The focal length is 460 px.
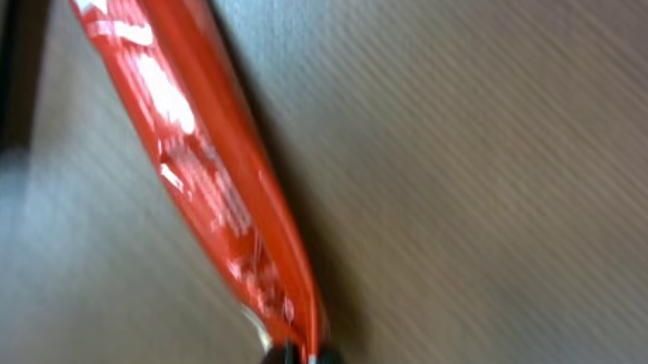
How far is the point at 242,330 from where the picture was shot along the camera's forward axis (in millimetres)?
116

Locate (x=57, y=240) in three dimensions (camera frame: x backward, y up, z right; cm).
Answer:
(-12.1, -1.6, -7.3)

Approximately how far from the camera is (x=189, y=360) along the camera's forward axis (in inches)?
4.64

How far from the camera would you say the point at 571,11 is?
0.103 meters

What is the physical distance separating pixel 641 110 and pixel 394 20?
57 mm

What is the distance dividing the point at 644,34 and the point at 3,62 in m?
0.155

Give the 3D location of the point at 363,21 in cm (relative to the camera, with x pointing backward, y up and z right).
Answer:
(-10.9, 3.7, 0.9)

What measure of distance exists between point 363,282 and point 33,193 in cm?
9.3

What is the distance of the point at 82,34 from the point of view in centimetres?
11.8

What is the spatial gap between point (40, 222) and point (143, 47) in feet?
0.197

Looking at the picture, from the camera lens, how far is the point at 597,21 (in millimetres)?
103

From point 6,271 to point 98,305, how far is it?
0.097 ft

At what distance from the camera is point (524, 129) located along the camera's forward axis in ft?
0.346

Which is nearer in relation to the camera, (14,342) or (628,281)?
(628,281)

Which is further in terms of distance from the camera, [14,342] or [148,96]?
[14,342]

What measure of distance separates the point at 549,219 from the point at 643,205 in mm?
19

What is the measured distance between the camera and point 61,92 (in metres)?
0.119

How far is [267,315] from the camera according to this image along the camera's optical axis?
9.7 centimetres

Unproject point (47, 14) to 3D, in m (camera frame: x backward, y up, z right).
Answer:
(-0.119, 0.044, -0.073)

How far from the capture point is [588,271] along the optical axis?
10.5 cm
